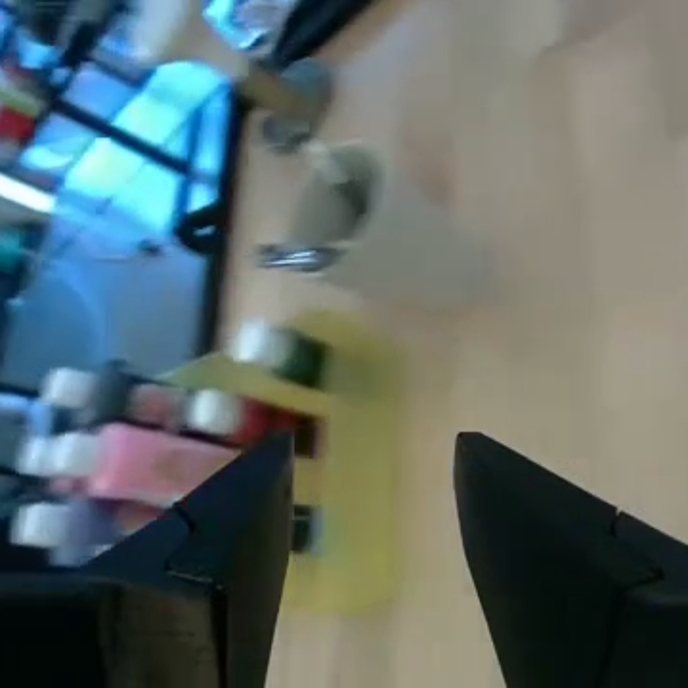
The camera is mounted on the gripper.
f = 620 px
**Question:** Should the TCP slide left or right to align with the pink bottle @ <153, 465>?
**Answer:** left

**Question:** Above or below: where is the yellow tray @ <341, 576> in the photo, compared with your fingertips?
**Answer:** below

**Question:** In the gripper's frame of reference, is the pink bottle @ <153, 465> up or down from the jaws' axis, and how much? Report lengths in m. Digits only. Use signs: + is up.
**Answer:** -0.159

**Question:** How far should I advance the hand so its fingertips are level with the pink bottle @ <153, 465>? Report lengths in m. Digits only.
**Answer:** 0.266

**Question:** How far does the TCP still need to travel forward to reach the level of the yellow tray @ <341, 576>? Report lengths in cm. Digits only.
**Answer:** 18.2

